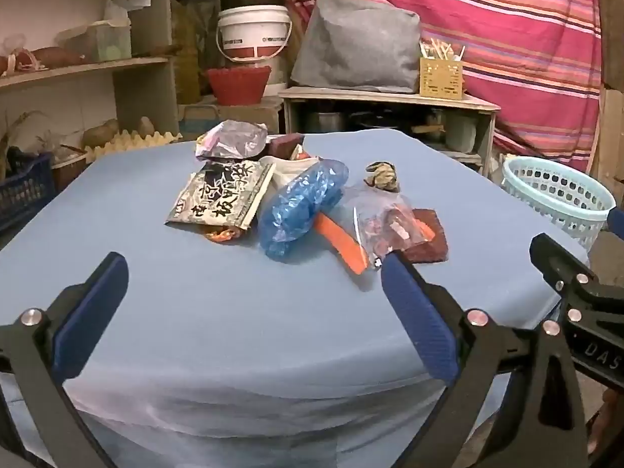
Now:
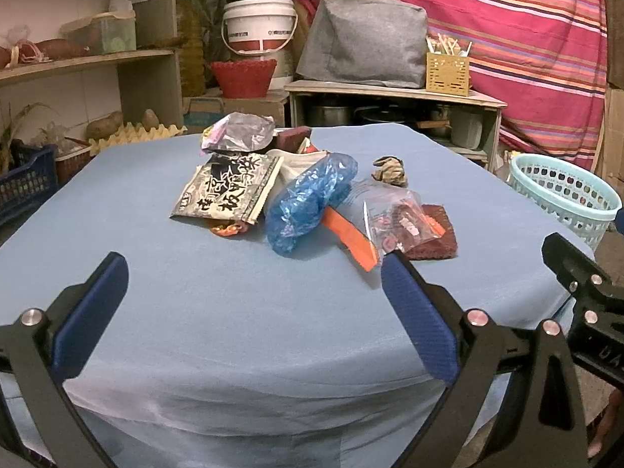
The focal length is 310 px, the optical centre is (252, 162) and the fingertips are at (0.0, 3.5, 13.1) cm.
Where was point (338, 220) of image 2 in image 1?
[329, 225]
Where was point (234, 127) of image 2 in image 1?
[227, 134]
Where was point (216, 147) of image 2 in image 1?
[210, 154]
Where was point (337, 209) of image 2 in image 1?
[328, 214]
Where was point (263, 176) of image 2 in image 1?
[256, 182]
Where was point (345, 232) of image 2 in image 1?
[336, 236]
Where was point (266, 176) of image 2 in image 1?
[259, 182]
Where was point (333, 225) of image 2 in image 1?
[324, 230]
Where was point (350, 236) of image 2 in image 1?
[341, 241]
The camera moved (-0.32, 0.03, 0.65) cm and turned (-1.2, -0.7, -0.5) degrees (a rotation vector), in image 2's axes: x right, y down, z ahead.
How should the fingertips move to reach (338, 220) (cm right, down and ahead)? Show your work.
Match in image 1: (329, 225)
Lens distortion: small
With the camera's turn undone = (329, 225) rotated by (1.2, 0.7, 0.5) degrees = (332, 219)
Shift in x = 332 - 338 = -6 px, too small to triangulate
Depth by eye ≈ 26.5 cm
Right of the camera ≈ 7.7 cm
Down from the camera ≈ 5.1 cm
Offset = (right, down, depth) - fingertips = (7.7, 5.1, 26.5) - (0.0, 3.5, 13.1) = (7.7, 1.6, 13.4) cm
Between the fingers? no
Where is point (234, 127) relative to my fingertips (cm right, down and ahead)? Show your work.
Match in image 1: (227, 134)
Lens distortion: small
With the camera's turn undone = (227, 134) rotated by (1.2, 0.7, 0.5) degrees = (231, 127)
Shift in x = 231 - 234 = -3 px, too small to triangulate
Depth by eye ≈ 36.1 cm
Right of the camera = (x - centre x) · depth / focal length = (234 - 252) · 36.1 / 310 = -2.1 cm
Down from the camera = (y - centre y) · depth / focal length = (127 - 162) · 36.1 / 310 = -4.1 cm
Offset = (right, down, depth) - fingertips = (-2.1, -4.1, 36.1) - (0.0, 3.5, 13.1) = (-2.1, -7.6, 23.0) cm
Between the fingers? no
